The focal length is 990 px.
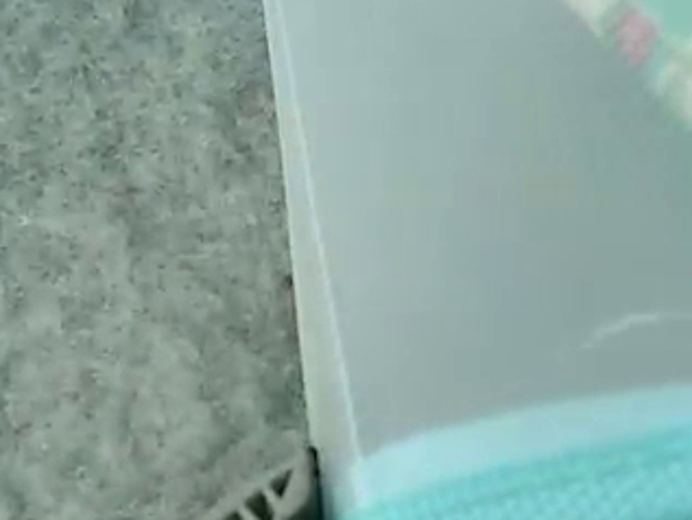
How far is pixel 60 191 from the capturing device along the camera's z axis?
7.32 inches

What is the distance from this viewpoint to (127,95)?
0.19m

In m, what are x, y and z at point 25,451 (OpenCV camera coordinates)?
(-0.053, 0.032, 0.170)

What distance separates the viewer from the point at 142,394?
0.17 m

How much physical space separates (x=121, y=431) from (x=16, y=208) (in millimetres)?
46

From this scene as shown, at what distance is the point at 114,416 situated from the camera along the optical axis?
16.9 centimetres

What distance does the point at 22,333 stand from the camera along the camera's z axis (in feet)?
0.58

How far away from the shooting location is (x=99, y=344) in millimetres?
175

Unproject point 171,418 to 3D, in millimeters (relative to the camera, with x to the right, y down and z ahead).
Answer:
(-29, 27, 168)

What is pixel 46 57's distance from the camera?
0.645ft

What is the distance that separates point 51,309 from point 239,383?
36 mm

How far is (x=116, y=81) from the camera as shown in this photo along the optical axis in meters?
0.19

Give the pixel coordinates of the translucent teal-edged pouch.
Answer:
(476, 195)
